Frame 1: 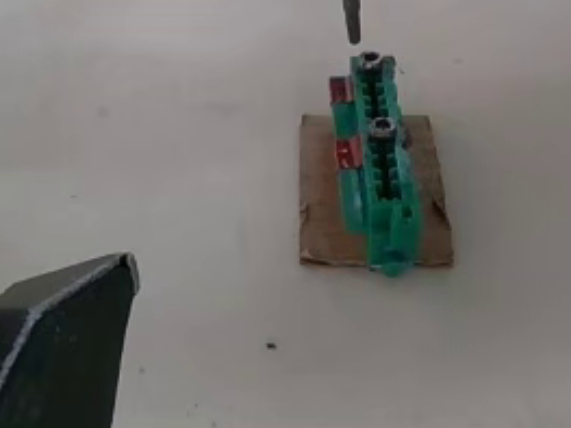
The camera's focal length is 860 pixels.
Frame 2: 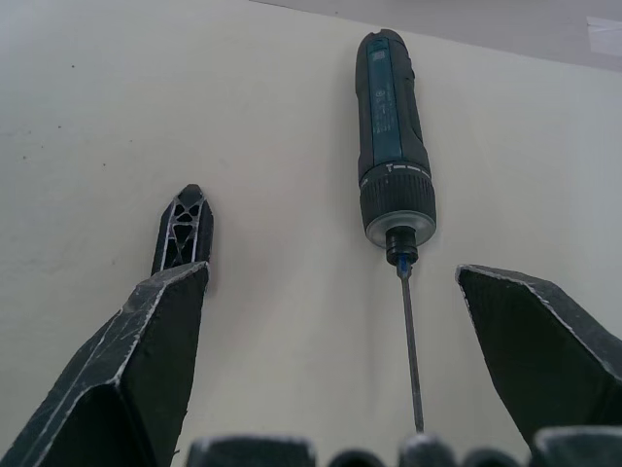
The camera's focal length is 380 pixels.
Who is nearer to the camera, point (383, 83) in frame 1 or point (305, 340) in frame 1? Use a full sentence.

Of point (305, 340) in frame 1 and point (383, 83) in frame 1, the one nearer the lens is point (305, 340) in frame 1.

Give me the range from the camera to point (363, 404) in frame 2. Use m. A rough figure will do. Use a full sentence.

Along the camera's viewing axis, point (363, 404) in frame 2 is 0.15 m out.

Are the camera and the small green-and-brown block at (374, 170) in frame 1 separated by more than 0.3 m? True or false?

False.

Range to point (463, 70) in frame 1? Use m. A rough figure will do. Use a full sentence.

The camera's distance to point (463, 70) in frame 1 comes out to 0.20 m.

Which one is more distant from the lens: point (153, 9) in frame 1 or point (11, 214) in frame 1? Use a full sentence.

Between point (153, 9) in frame 1 and point (11, 214) in frame 1, the object deeper in the scene is point (153, 9) in frame 1.

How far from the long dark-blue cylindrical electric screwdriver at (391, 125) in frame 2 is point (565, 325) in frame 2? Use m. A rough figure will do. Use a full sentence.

The long dark-blue cylindrical electric screwdriver at (391, 125) in frame 2 lies at a distance from point (565, 325) in frame 2 of about 0.15 m.

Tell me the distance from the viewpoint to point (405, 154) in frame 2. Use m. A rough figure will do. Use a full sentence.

Looking through the camera, point (405, 154) in frame 2 is about 0.18 m away.

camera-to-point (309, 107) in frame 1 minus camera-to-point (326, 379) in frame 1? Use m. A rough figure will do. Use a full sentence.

The additional distance from the camera to point (309, 107) in frame 1, beyond point (326, 379) in frame 1, is 0.05 m.

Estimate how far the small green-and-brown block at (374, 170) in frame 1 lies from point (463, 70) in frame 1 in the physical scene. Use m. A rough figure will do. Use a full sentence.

The Euclidean distance from point (463, 70) in frame 1 to the small green-and-brown block at (374, 170) in frame 1 measures 0.06 m.

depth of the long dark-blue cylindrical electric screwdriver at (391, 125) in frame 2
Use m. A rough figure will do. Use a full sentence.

The estimated depth of the long dark-blue cylindrical electric screwdriver at (391, 125) in frame 2 from the camera is 0.20 m.

